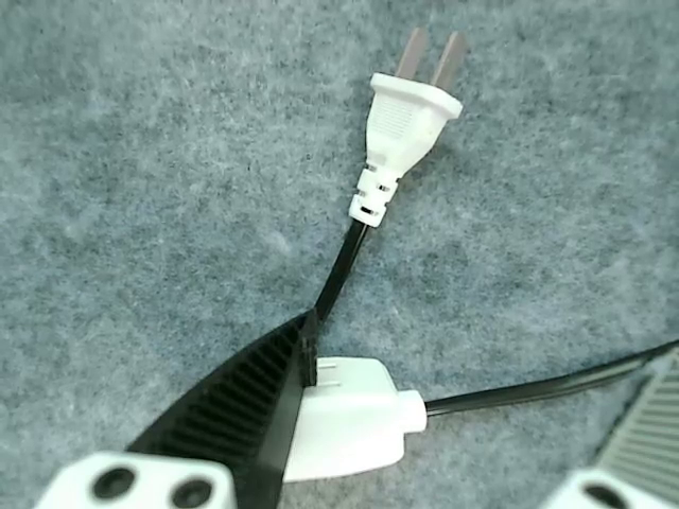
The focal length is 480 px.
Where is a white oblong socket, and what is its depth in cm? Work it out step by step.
Position in the image: (350, 418)
Edge pixels: (355, 357), (355, 473)
Span in pixels = 473 − 357 = 116 px
Real span ≈ 3.0 cm
Depth = focal length × real span ÷ span in pixels = 480 × 3.0 ÷ 116 = 12.4 cm
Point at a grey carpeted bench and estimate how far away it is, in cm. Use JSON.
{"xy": [139, 190], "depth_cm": 14.2}
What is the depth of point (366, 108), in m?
0.137
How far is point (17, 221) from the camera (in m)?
0.146
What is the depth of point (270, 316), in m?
0.140
